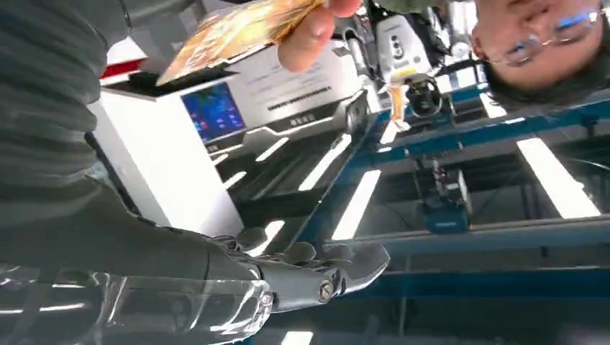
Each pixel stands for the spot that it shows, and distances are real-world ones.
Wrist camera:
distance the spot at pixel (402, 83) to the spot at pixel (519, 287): 144 centimetres
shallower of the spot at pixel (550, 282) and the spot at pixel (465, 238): the spot at pixel (550, 282)
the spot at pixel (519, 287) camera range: 186 centimetres
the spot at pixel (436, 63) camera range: 185 centimetres
